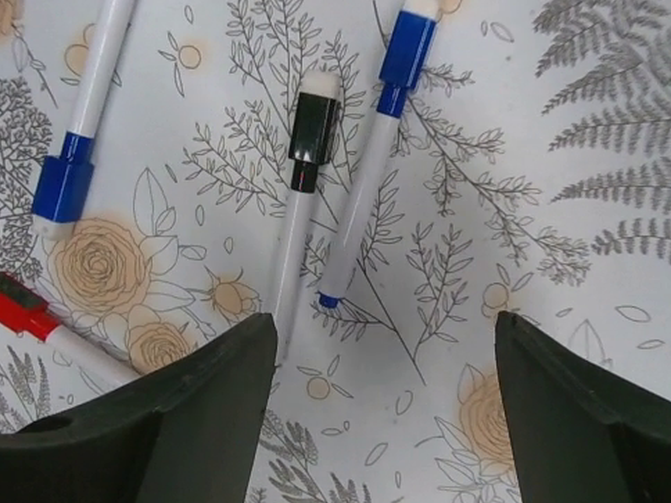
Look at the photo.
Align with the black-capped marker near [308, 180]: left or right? left
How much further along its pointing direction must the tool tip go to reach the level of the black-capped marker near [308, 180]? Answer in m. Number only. 0.060
